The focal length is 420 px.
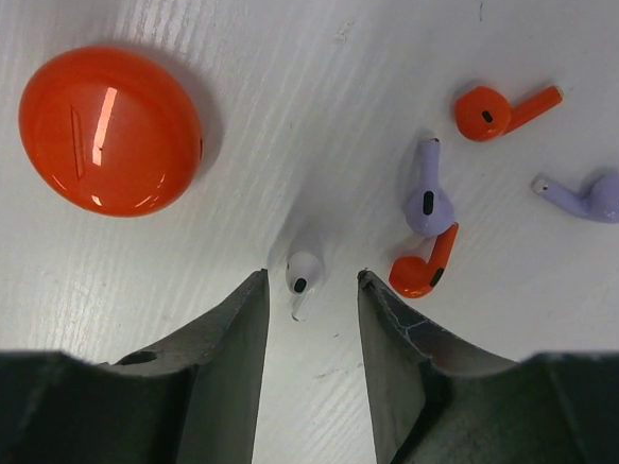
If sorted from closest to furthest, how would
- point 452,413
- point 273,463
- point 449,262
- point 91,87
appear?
point 452,413 → point 91,87 → point 449,262 → point 273,463

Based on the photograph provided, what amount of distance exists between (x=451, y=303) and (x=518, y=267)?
0.029 meters

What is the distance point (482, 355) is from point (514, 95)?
0.294ft

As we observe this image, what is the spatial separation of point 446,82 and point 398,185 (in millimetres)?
36

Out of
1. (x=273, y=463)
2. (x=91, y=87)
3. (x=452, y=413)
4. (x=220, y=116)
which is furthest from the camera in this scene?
(x=273, y=463)

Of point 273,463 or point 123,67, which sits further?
point 273,463

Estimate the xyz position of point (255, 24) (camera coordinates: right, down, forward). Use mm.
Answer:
(-15, -59, 117)

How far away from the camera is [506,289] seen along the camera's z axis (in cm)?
16.3

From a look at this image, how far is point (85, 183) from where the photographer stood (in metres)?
0.118

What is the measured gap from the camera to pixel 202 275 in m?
0.158

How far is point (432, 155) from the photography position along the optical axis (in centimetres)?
13.0

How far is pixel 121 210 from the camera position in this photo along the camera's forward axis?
12.4cm

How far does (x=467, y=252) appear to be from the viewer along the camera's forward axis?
0.507 feet

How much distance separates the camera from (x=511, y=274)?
0.525 ft

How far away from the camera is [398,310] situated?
0.340 ft

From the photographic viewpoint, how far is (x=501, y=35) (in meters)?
0.119

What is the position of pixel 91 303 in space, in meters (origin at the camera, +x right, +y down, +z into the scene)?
(-0.086, 0.028, 0.164)

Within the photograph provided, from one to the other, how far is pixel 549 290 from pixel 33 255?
19.9 centimetres

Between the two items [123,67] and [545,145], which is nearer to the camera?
[123,67]

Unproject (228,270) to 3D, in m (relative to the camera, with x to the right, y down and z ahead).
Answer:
(-0.030, 0.014, 0.158)

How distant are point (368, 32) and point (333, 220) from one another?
61mm

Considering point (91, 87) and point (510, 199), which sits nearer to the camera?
point (91, 87)

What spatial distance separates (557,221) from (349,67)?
0.310 ft
